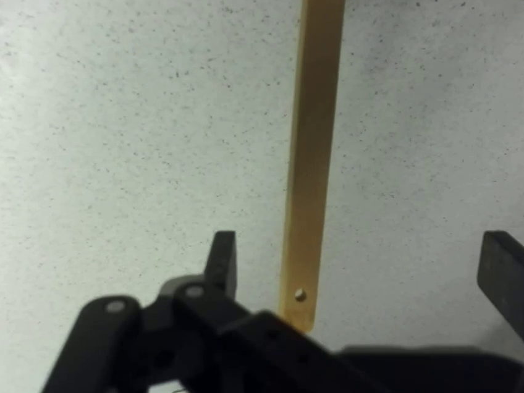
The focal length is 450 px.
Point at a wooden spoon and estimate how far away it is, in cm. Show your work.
Pixel: (310, 167)
Endpoints: (291, 145), (331, 149)
Size in pixels = √((331 - 291)² + (149 - 145)²) = 40 px
True size ≈ 1.4 cm
Depth = focal length · true size / size in pixels = 450 · 1.4 / 40 = 15.8 cm
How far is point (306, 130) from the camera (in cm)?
15.4
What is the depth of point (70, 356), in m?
0.093
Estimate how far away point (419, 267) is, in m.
0.444
